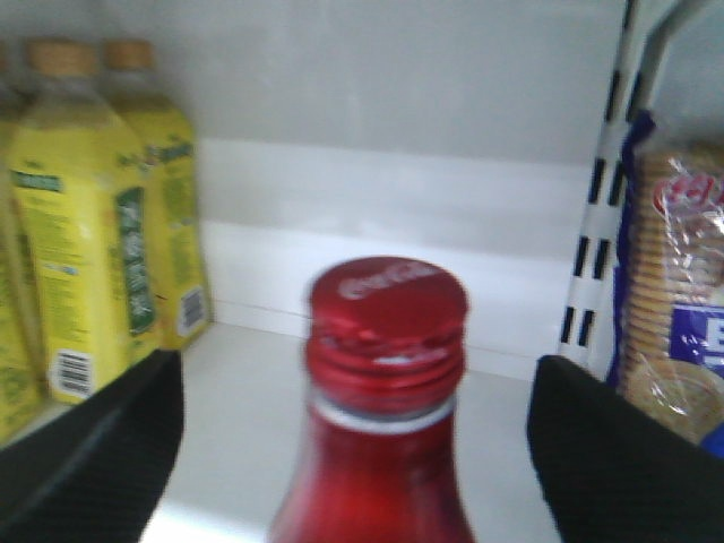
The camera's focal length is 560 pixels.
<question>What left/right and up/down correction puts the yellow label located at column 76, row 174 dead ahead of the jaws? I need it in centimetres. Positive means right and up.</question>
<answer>[-15.4, 0.2]</answer>
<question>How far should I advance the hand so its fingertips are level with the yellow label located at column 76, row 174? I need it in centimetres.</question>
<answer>19.9</answer>
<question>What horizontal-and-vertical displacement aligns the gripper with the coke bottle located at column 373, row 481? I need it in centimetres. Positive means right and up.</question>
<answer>[0.1, -0.5]</answer>
